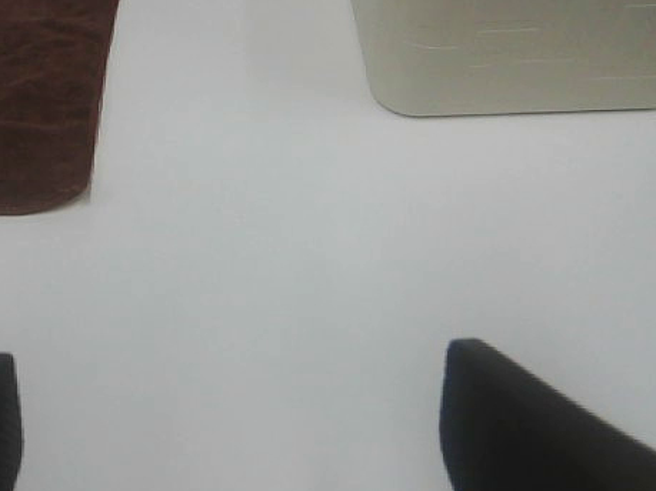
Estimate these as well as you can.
The beige bin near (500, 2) — how much sideways and how much up or down to line up? Round it.
Answer: right 0.17 metres and up 0.04 metres
How far in front of the end effector tip, along its axis, is the beige bin? Round it.
Answer: approximately 0.32 metres
